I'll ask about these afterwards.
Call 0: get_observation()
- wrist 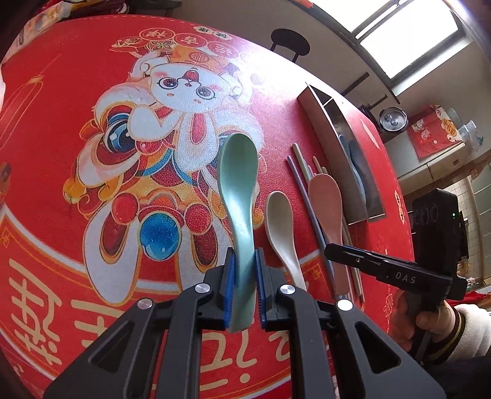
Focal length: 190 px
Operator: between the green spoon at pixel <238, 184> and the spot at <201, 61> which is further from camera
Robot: spot at <201, 61>
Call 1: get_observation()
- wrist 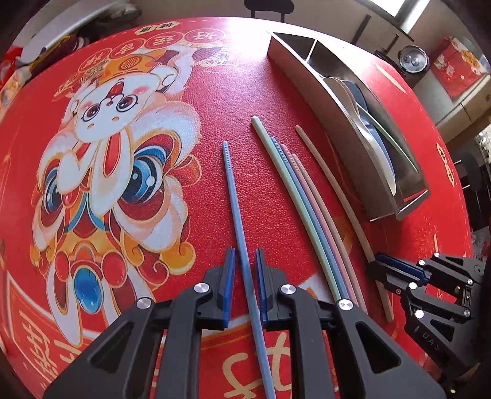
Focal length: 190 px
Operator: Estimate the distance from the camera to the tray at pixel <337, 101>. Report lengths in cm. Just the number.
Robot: 14.2
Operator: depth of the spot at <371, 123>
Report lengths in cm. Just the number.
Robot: 17.2
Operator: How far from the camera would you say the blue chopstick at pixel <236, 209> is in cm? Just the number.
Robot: 14.0
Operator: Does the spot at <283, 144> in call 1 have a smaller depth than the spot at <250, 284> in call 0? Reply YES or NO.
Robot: NO
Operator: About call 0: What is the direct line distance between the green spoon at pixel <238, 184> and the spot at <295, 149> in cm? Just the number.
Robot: 15.6
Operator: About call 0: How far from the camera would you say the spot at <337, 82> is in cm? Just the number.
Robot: 111.5
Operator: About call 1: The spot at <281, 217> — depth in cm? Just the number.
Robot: 14.5
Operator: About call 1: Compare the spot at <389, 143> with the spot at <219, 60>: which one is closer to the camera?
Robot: spot at <389, 143>
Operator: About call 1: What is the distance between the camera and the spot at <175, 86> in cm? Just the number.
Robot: 17.4
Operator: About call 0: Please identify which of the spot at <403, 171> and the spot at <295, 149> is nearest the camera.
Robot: spot at <295, 149>
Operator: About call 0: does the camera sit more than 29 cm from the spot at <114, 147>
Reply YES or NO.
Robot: NO
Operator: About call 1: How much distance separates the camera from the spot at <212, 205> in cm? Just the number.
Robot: 14.0
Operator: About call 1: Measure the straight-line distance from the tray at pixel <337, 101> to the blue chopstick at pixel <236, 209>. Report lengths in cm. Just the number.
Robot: 13.6
